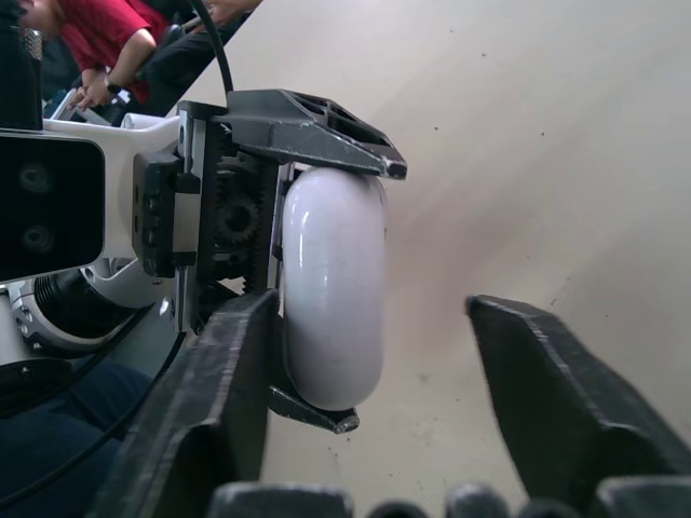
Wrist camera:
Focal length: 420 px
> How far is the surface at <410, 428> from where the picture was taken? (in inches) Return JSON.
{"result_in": 6.8}
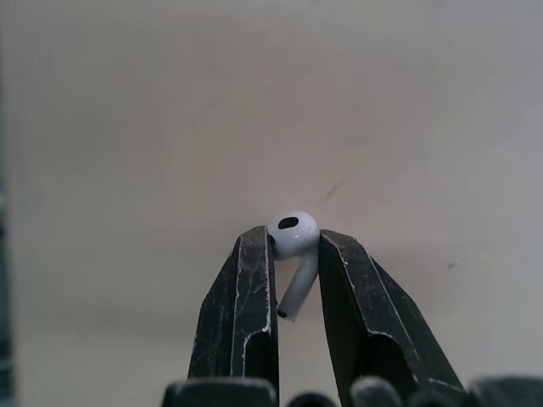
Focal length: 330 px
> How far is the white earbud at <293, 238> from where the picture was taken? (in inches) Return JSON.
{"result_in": 3.6}
